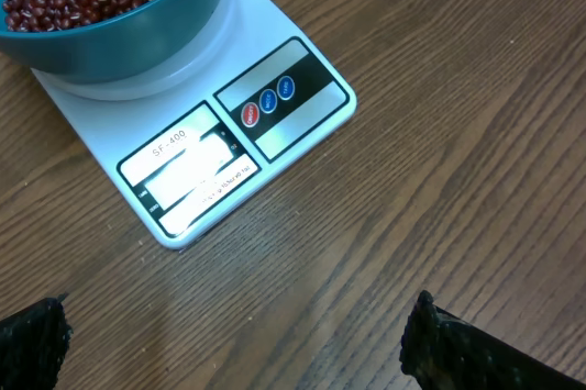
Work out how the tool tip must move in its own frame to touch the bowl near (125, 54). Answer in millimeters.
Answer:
Go 55 millimeters left, 57 millimeters up and 110 millimeters forward.
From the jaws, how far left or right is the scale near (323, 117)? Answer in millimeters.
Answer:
51 millimeters right, roughly.
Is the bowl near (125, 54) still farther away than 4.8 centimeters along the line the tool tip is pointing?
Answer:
Yes
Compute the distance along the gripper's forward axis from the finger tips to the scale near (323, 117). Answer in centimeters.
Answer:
Approximately 14.8 centimeters.
